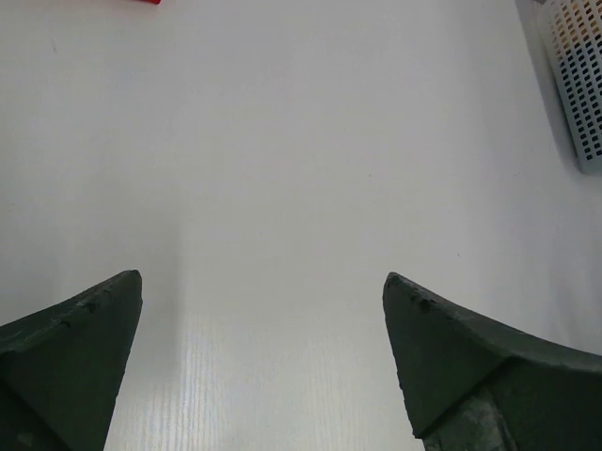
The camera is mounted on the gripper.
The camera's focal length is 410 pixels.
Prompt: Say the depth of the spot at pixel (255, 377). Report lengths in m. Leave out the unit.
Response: 0.312

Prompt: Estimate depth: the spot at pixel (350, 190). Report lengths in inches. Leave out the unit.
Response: 15.9

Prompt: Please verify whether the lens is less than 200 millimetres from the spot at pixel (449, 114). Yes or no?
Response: No.

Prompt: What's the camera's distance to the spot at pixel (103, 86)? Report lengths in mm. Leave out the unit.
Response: 317

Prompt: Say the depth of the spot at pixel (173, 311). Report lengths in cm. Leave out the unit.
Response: 29.4

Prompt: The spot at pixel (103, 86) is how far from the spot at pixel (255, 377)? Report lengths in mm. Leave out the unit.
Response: 260

